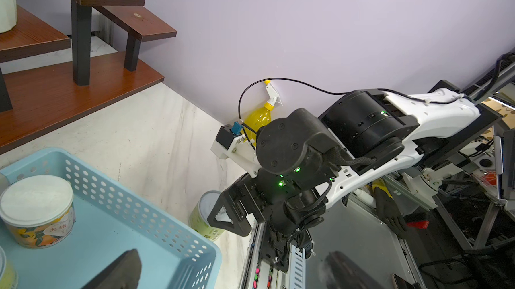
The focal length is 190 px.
How far ahead of the fingertips is the light-blue basket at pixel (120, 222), measured along the gripper's pointing direction?
Approximately 18.3 cm.
how much further forward from fingertips to the green-labelled can
Approximately 20.3 cm.
Tell me the sideways offset of the light-blue basket relative to the end effector.
Left 19.7 cm.
Which side would I find the green-labelled can on relative to my fingers, left or right?
Left.
